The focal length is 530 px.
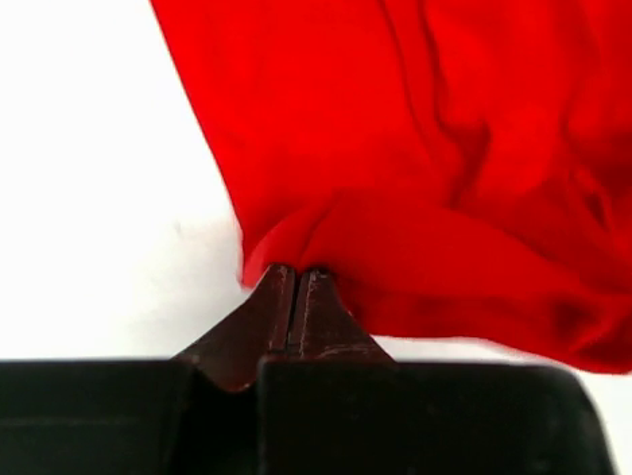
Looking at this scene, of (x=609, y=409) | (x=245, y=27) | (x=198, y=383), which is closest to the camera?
(x=198, y=383)

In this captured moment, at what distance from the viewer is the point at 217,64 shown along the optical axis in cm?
22.8

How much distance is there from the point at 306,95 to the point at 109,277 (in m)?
0.126

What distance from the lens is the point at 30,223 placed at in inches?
9.58

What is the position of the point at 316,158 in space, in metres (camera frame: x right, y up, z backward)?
(0.000, 0.036, -0.238)

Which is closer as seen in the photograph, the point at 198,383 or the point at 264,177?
the point at 198,383

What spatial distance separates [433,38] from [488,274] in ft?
0.357

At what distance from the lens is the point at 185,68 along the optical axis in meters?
0.229

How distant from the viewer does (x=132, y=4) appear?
225 mm

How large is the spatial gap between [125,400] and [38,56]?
240mm

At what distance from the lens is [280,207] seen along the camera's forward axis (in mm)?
239

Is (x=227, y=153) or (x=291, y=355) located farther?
(x=227, y=153)

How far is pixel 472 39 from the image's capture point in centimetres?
23.4

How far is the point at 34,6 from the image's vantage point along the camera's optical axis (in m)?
0.223

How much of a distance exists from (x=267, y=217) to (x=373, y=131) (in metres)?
0.062

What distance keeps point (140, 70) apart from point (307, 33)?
7.6 cm

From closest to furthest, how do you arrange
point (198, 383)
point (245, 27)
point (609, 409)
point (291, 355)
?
point (198, 383)
point (291, 355)
point (245, 27)
point (609, 409)

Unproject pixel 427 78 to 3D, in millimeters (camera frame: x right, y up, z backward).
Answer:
(51, 72, -238)

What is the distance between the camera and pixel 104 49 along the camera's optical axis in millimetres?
229

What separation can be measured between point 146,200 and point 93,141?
0.115ft

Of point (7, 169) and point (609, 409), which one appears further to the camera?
point (609, 409)

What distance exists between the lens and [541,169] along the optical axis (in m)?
0.245

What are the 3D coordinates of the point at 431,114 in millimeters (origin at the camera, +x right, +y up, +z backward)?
(53, 57, -241)
